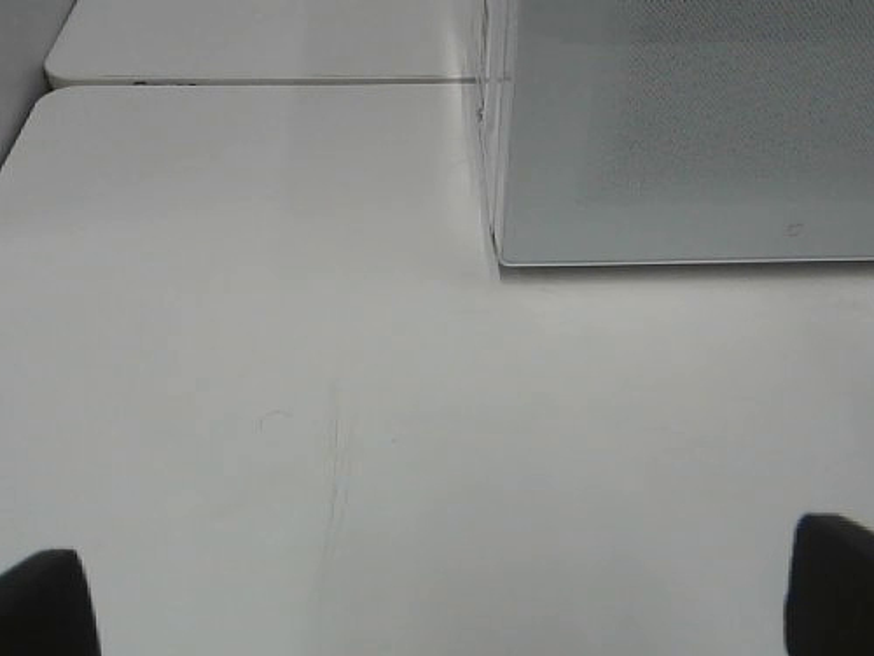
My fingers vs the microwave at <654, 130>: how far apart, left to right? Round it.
right: 12 cm

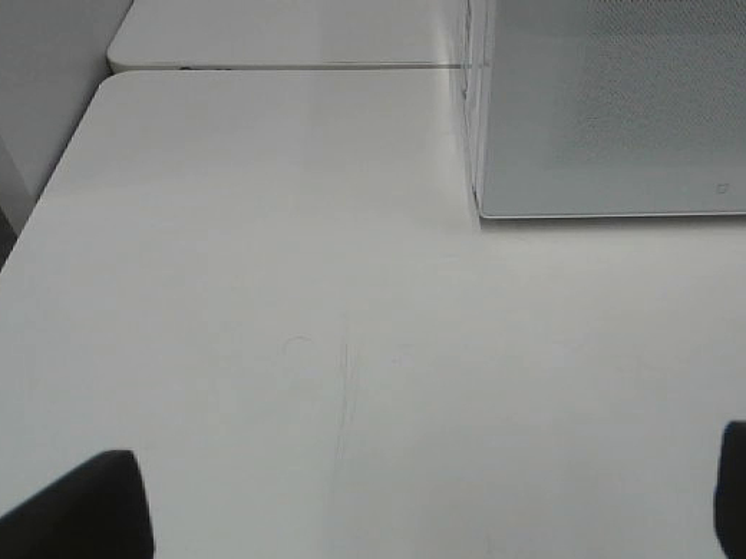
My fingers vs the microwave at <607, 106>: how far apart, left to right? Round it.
right: 12 cm

